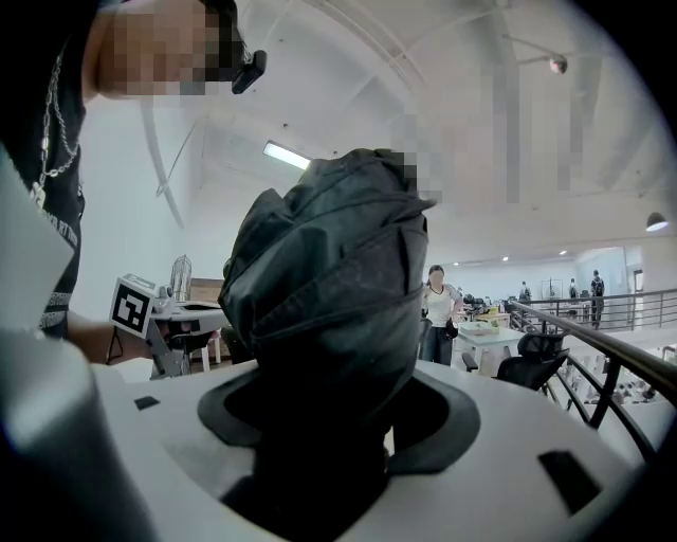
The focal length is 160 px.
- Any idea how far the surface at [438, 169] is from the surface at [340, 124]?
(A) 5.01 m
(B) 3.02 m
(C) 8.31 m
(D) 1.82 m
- D
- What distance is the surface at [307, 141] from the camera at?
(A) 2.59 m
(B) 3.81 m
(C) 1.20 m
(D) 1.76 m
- D
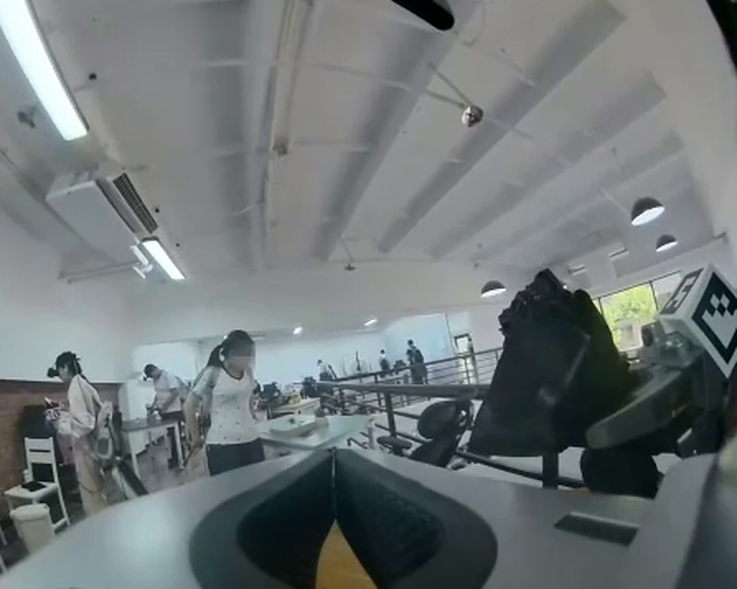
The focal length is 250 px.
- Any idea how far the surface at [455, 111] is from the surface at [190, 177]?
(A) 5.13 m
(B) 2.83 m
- B
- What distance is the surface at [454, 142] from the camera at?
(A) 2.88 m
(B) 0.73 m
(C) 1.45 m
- A
